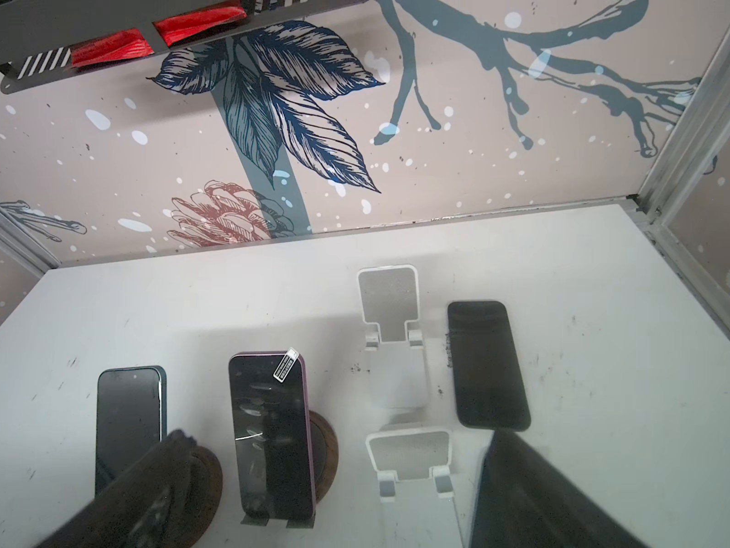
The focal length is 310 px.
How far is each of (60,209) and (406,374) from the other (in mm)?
726

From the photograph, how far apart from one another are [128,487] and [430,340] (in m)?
0.367

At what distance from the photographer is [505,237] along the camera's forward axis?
0.495m

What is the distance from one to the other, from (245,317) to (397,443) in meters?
0.319

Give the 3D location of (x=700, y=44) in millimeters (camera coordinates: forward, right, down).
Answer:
(388, 393, -253)

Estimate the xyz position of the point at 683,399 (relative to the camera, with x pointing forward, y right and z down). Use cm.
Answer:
(33.0, 31.4, 11.6)

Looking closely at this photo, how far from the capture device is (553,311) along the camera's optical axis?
408 mm

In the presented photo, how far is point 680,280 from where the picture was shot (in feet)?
1.391

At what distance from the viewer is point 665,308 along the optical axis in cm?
39.2

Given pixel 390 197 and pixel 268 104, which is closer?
pixel 268 104

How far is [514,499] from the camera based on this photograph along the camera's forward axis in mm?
84

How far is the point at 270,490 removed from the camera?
27.7 centimetres

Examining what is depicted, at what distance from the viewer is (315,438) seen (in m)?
0.337

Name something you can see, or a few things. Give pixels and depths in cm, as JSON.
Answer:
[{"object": "white stands", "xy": [410, 455], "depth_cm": 25.6}]

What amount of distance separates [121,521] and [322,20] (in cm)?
46.8

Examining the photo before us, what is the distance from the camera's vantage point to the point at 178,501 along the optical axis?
0.085 m

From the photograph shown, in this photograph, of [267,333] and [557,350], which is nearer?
[557,350]

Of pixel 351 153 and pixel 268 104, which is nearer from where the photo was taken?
pixel 268 104
